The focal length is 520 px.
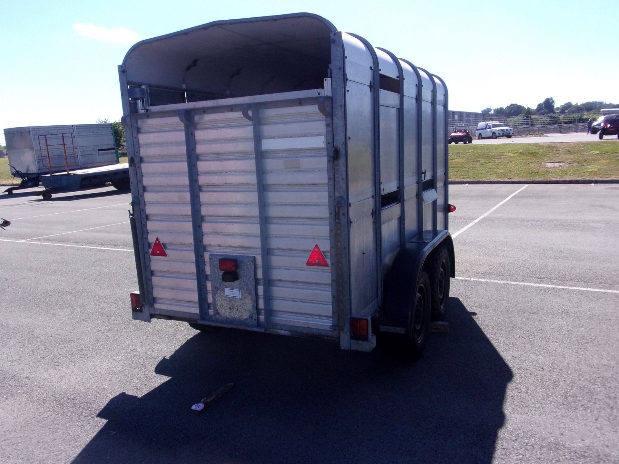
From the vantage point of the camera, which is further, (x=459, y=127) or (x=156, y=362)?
(x=459, y=127)

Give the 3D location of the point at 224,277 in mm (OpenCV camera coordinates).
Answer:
(-716, 383, 4375)

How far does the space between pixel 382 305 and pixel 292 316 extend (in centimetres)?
92

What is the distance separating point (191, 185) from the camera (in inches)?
174

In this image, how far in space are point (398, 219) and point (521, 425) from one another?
213 cm

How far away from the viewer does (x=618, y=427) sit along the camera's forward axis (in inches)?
150

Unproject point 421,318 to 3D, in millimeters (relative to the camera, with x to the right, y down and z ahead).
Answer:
(1111, 859, 5152)

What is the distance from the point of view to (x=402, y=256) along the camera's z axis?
500cm

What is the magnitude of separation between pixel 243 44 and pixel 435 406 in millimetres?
3607

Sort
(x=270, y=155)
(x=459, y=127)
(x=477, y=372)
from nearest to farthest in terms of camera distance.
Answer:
1. (x=270, y=155)
2. (x=477, y=372)
3. (x=459, y=127)

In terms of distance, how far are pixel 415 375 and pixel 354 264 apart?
143 cm

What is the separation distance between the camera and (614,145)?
26.2 meters

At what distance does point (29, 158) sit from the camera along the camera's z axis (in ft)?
84.8

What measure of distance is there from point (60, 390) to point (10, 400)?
40cm

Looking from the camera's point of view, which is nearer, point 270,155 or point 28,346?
point 270,155

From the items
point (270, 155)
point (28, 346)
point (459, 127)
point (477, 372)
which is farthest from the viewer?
point (459, 127)

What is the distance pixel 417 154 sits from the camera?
5.67 metres

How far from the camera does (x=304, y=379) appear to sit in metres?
4.81

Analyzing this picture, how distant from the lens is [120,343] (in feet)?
19.3

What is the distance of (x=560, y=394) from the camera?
431 centimetres

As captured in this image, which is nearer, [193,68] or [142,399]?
[142,399]

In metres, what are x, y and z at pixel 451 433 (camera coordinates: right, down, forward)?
(1.04, 1.48, 3.81)

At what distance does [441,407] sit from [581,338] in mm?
2189
